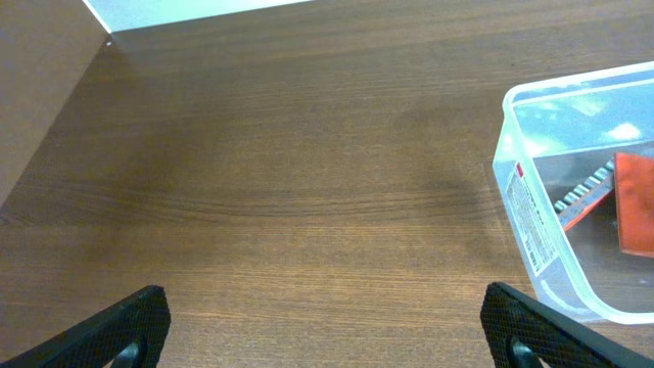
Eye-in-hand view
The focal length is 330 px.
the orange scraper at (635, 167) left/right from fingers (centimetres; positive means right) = 27.6
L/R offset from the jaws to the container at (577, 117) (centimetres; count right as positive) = 22.7
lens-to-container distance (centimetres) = 29.7
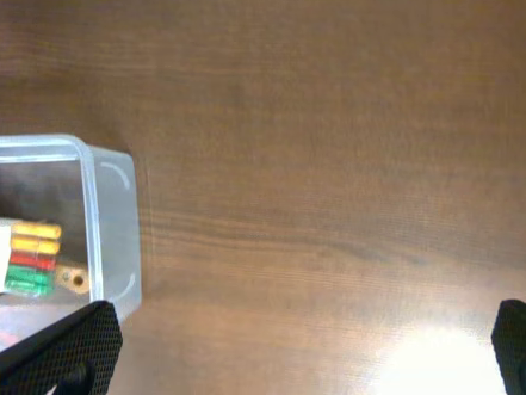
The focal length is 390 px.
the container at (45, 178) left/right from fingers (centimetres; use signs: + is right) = -27.5
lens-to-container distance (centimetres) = 41.1
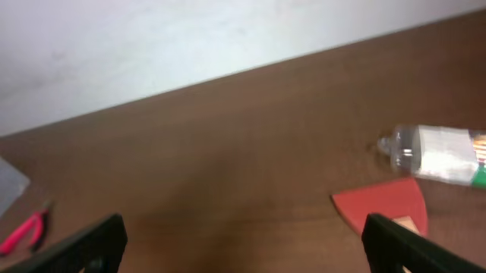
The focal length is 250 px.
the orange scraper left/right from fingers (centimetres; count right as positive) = 17.2
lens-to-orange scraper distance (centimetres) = 28.0
